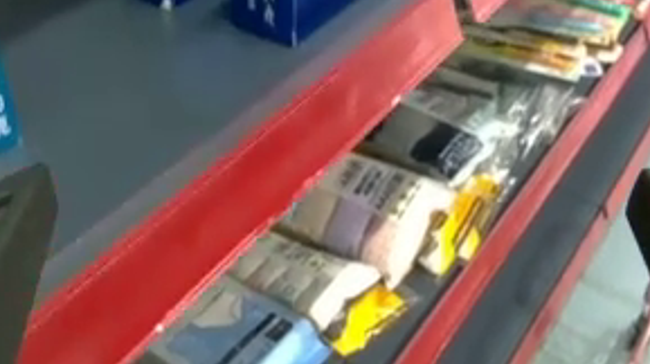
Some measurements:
how far pixel x=603, y=64 from pixel x=635, y=46
Report lengths in centimetres.
Answer:
10.0 cm.
How far does the camera sit from pixel x=255, y=165? Report lengths in centimetres.
Answer:
31.1 cm.
What distance is pixel x=365, y=252 from the camera at? Report lengths in centimetres.
Answer:
79.3 cm.
If you stretched a string from pixel x=255, y=165 straight to pixel x=369, y=14, how long would it be? Report lengths in centimetres.
Answer:
12.4 cm.
